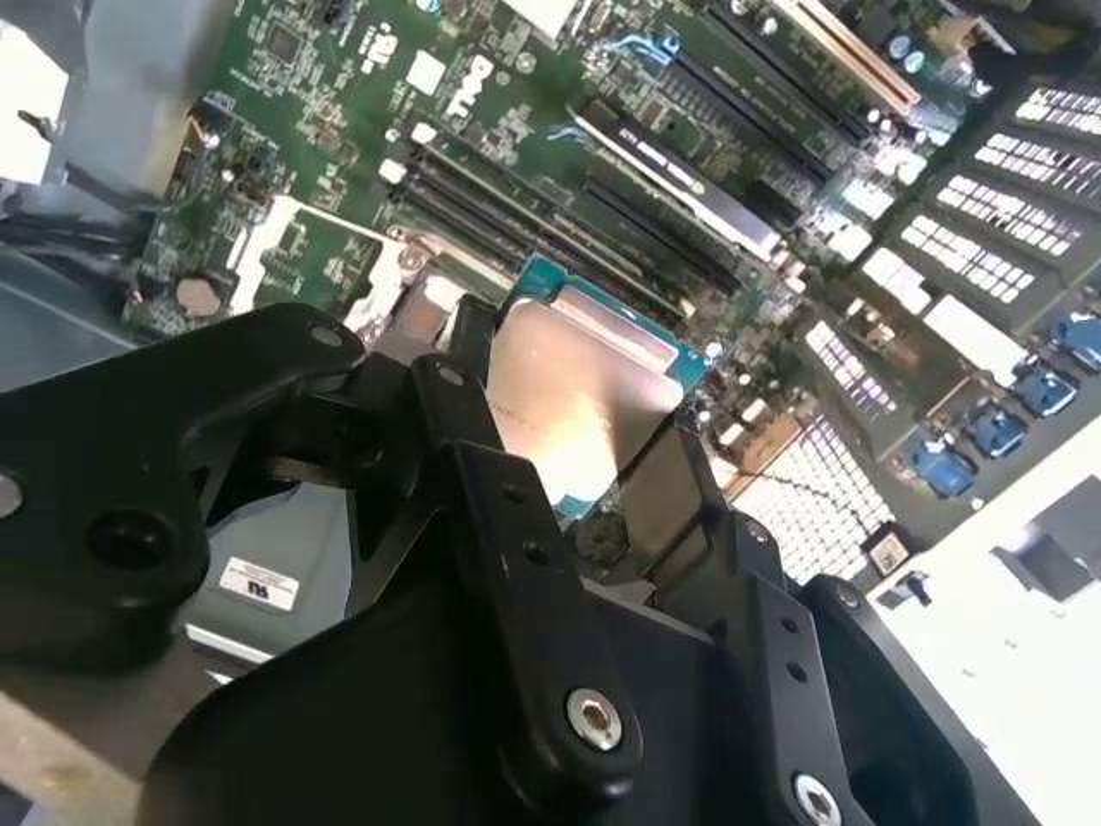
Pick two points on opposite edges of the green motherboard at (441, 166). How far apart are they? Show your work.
Real size ≈ 31.0 cm
Edges: (178, 165), (873, 169)
Size in the image = √((873 - 178)² + (169 - 165)²) = 695 px
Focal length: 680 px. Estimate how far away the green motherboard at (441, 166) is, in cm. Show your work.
Depth = focal length · real size / size in the image = 680 · 31.0 / 695 = 30.3 cm
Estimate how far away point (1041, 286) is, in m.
0.229
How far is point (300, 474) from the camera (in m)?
0.101
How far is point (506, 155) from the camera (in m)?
0.300
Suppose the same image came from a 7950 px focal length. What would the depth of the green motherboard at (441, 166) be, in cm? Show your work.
Depth = focal length · real size / size in the image = 7950 · 31.0 / 695 = 354.6 cm
